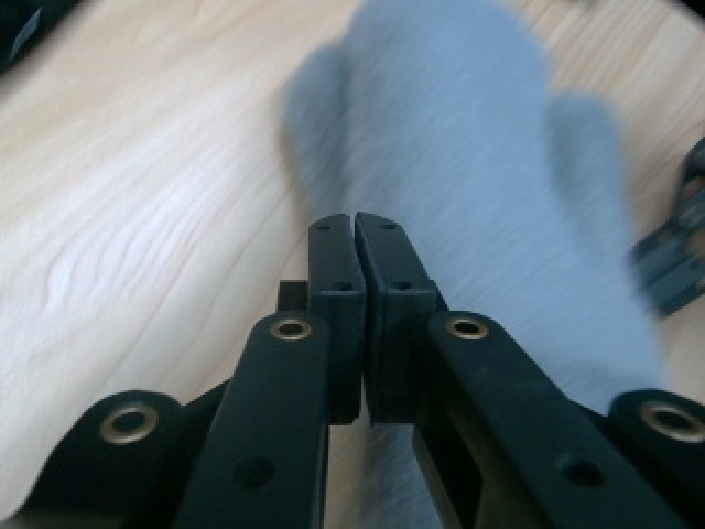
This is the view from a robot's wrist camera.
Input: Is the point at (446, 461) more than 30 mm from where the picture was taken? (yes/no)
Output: Yes.
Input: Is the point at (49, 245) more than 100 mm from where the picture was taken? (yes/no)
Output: Yes.
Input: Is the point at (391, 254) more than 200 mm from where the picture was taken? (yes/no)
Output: No.
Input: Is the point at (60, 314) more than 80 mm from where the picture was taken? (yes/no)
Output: Yes.
